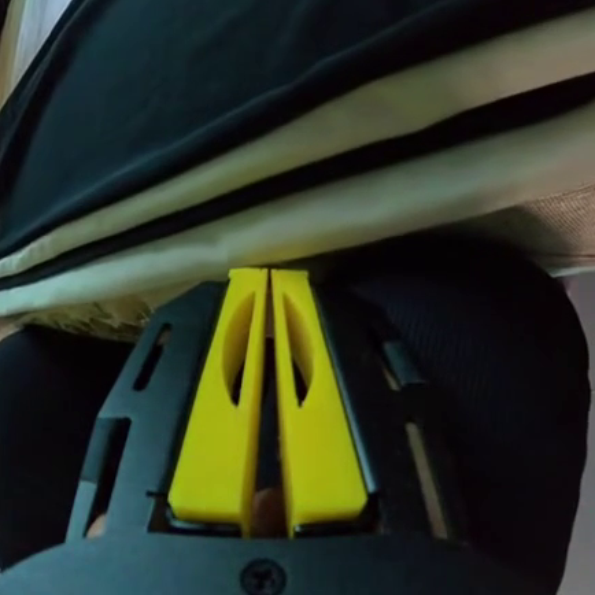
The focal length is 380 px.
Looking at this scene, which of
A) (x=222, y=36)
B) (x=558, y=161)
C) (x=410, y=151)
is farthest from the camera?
(x=222, y=36)

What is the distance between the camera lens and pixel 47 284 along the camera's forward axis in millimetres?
348

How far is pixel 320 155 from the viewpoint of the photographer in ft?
0.484

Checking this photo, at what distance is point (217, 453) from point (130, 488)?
17mm

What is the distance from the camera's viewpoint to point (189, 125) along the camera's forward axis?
0.218m

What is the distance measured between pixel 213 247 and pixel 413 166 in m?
0.110

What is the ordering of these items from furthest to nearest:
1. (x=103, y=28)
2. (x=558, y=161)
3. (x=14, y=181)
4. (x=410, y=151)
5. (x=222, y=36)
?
(x=14, y=181), (x=103, y=28), (x=222, y=36), (x=410, y=151), (x=558, y=161)

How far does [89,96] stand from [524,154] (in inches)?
14.33

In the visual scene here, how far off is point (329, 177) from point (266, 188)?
0.033m

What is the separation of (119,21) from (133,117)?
0.123 meters

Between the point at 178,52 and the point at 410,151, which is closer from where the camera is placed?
the point at 410,151

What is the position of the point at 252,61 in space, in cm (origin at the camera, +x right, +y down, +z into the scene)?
(-2.4, -13.0, 18.7)

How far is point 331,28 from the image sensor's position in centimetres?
15.9

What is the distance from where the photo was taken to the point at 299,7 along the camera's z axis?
168 mm

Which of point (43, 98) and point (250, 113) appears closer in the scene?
point (250, 113)

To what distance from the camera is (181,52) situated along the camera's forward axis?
22.2 centimetres

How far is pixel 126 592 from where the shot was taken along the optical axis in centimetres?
4.1

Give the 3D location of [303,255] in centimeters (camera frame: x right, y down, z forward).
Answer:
(0.3, -1.9, 17.5)

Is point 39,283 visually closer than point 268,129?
No

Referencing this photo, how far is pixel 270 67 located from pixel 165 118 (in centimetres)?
9.3

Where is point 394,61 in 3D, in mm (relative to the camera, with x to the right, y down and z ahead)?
(33, -77, 110)

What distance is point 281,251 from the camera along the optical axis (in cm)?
17.7

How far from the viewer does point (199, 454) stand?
6.7 centimetres
